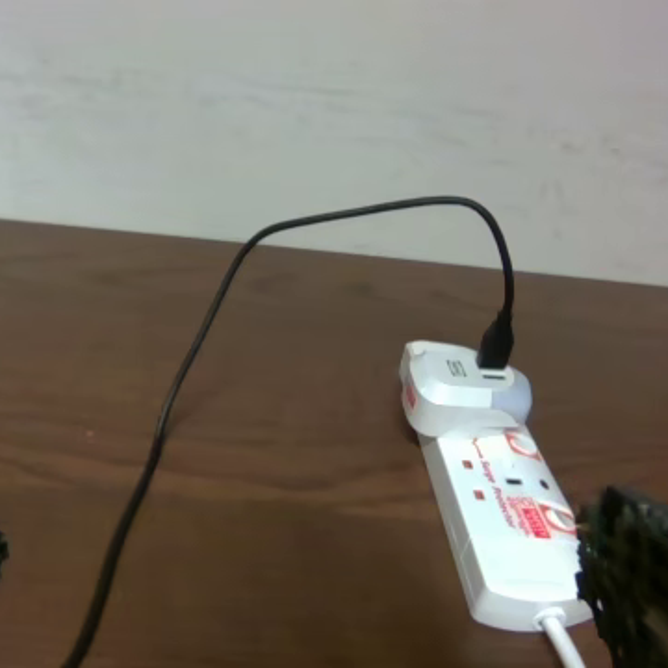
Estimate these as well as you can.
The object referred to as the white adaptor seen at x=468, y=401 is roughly 15.5 cm long.
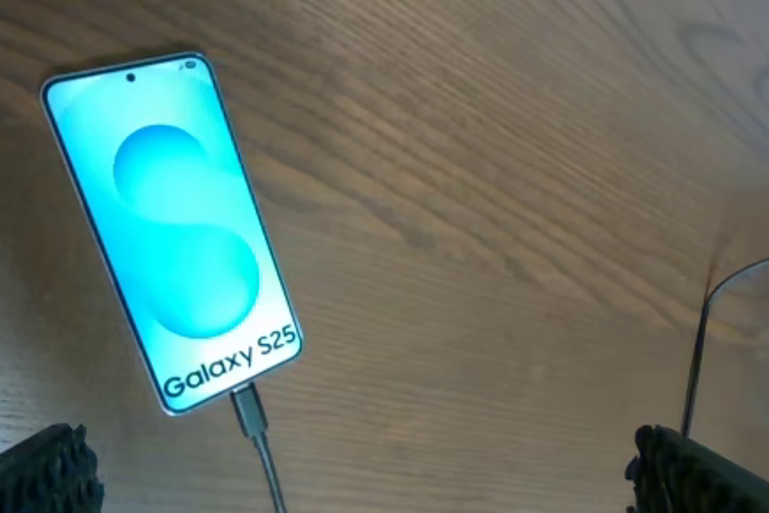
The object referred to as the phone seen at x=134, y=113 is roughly 14.5 cm long.
